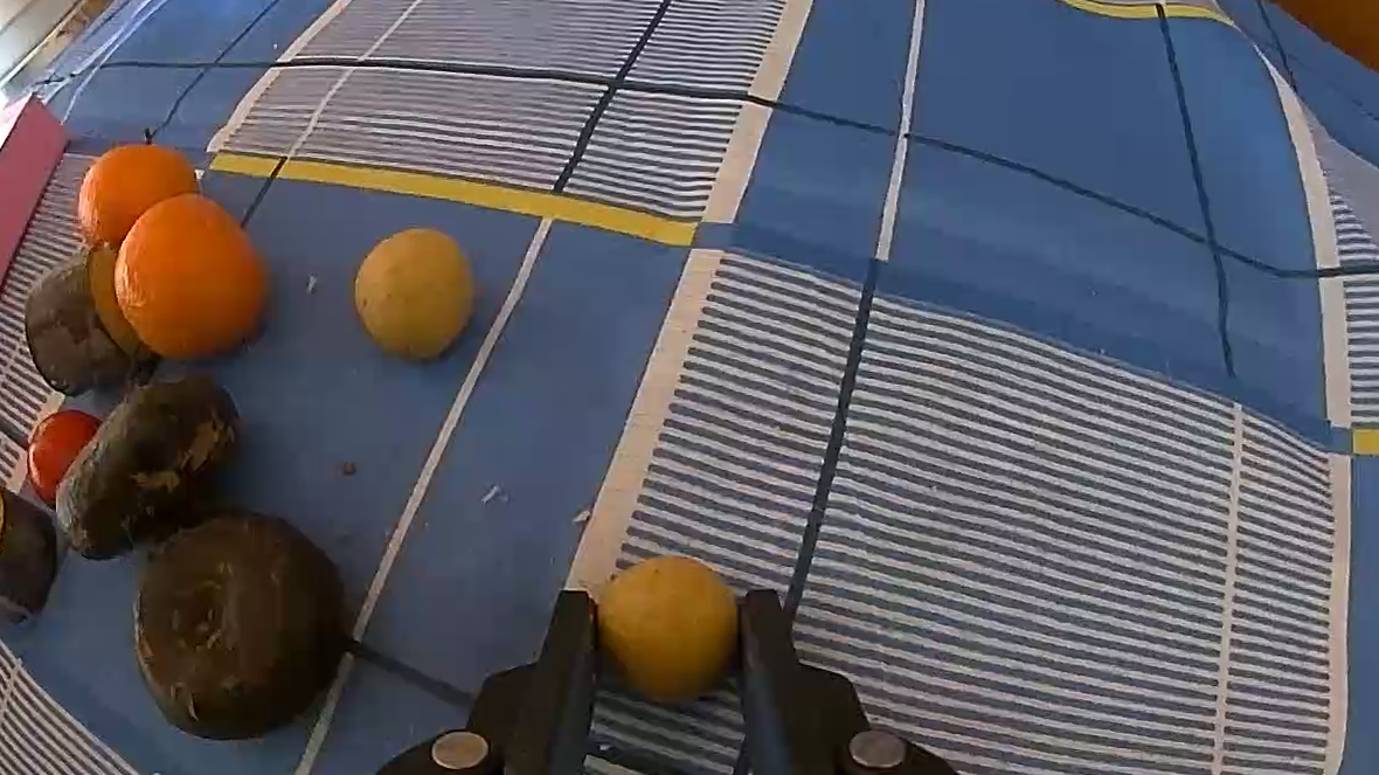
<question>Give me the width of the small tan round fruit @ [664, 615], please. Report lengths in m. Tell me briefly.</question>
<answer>0.021 meters</answer>
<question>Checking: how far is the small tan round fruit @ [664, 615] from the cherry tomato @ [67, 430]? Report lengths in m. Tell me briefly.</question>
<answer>It comes to 0.150 meters.</answer>
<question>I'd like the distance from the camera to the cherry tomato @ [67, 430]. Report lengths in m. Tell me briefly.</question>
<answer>It's 0.130 meters away.</answer>
